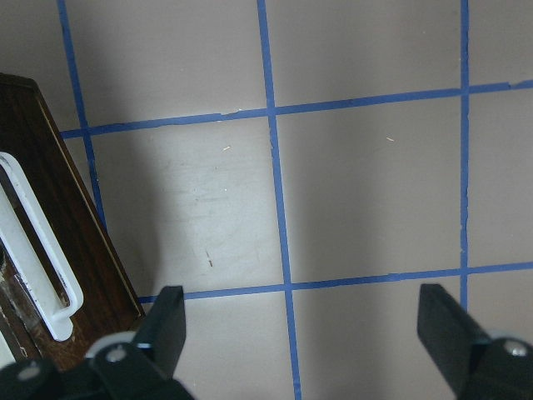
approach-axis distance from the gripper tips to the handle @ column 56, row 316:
180 mm
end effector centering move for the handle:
218 mm to the left, then 111 mm down
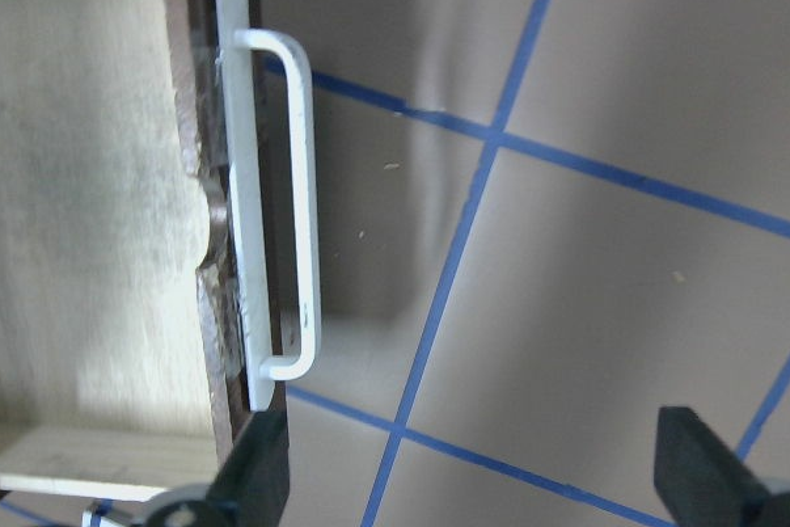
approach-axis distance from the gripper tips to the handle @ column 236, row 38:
125 mm
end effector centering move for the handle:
95 mm to the left, then 115 mm up
